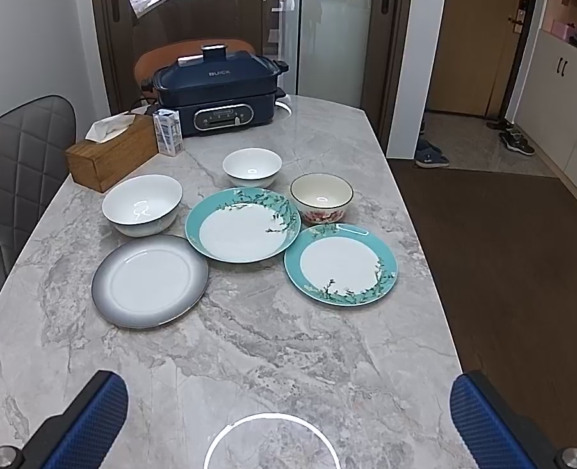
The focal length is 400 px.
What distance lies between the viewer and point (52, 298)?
2.017ft

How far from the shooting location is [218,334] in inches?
22.65

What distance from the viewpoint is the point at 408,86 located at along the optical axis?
209.7 cm

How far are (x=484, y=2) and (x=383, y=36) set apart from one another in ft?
4.92

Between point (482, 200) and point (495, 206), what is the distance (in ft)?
0.31

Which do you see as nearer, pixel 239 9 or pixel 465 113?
pixel 239 9

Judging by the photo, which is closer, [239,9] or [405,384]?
[405,384]

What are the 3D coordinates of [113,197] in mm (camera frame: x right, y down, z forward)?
(-358, -80, 752)

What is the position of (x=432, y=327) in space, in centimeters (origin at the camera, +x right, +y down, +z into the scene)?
(23.4, 14.8, 59.7)

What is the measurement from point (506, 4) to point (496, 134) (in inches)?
47.10

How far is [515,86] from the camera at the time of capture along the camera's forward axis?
300.6 centimetres

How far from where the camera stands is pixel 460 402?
0.344ft

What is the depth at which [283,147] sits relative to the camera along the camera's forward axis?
1010 millimetres

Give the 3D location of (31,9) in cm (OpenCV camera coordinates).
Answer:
(-106.4, -96.3, 118.7)

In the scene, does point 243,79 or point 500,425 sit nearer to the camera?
point 500,425

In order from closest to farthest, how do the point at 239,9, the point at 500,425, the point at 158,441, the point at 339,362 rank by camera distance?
the point at 500,425, the point at 158,441, the point at 339,362, the point at 239,9

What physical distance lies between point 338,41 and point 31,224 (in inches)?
73.11

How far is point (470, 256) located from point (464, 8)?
7.224ft

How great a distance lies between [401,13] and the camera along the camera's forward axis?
183.0 centimetres

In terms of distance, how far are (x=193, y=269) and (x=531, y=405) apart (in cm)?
134.8

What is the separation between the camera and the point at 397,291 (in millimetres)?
651

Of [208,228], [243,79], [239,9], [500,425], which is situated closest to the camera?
[500,425]

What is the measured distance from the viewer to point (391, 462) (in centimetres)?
42.9
